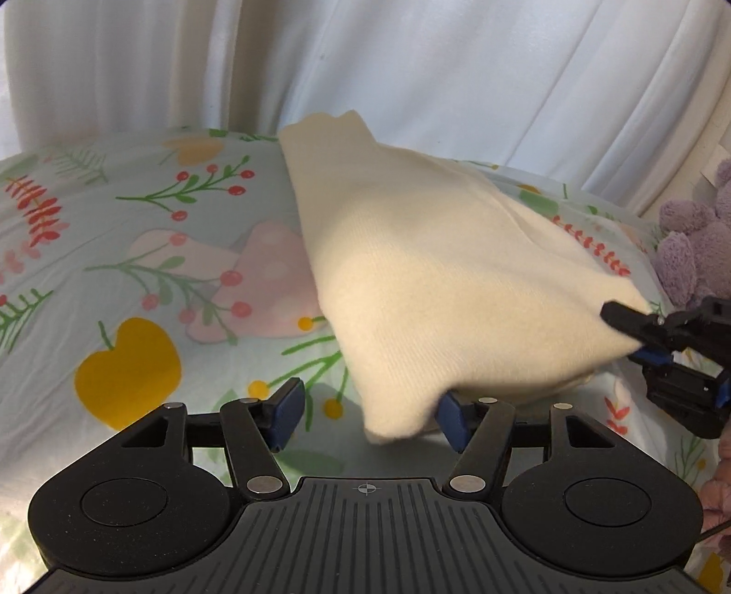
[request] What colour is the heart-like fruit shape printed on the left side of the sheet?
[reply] Yellow-orange.
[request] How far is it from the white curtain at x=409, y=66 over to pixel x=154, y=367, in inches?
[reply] 15.1 inches.
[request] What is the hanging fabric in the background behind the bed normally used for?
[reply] It is normally used to cover a window or screen off a space.
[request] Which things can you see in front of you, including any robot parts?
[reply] I can see a cream-coloured cloth or garment, a patterned sheet, a pale curtain, a fuzzy purple plush-like object, my black gripper and part of another black gripper.
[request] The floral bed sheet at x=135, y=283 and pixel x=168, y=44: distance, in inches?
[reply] 9.8 inches.
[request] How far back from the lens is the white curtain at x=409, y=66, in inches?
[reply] 13.0 inches.
